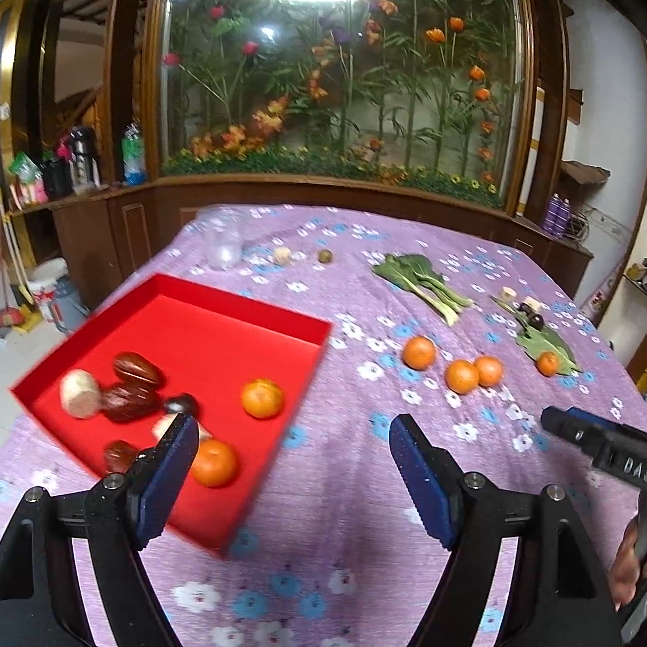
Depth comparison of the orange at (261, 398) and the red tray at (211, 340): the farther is the red tray.
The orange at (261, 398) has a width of 1.3 in.
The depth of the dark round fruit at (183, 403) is 9.0 in.
